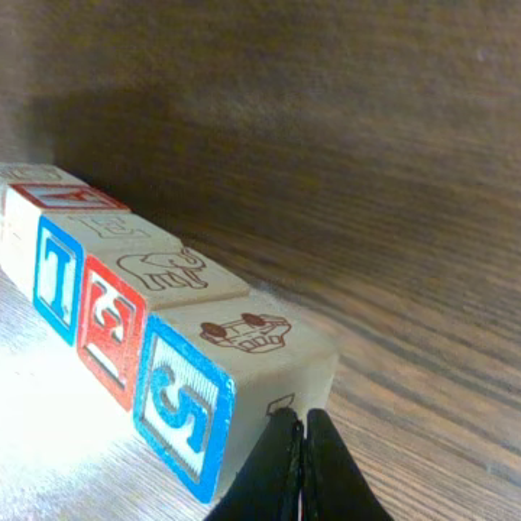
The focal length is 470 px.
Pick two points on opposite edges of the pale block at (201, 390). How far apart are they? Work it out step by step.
Physical size ≈ 4.1 cm
Opposite edges: (146, 439), (290, 314)
Size in pixels = √((290 - 146)² + (439 - 314)²) = 191 px
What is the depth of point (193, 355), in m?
0.09
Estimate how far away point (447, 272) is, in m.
0.13
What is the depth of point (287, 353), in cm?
9.5
